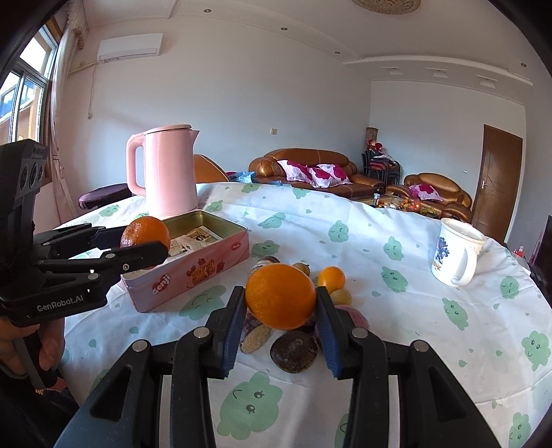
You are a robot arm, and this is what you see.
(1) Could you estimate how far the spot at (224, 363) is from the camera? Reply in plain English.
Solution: From the viewpoint of this photo, the spot at (224, 363) is 7 centimetres away.
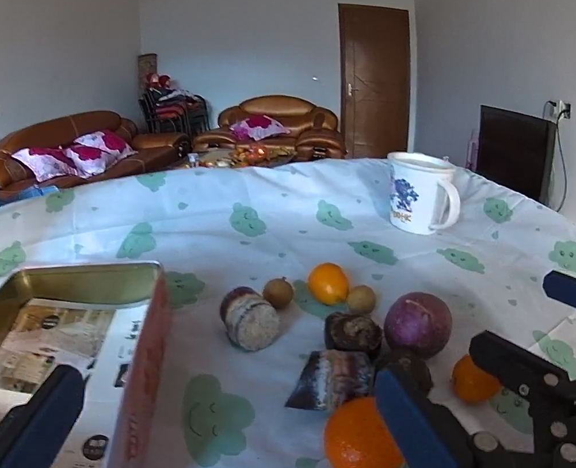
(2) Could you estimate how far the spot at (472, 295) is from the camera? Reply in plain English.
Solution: From the viewpoint of this photo, the spot at (472, 295) is 32 centimetres away.
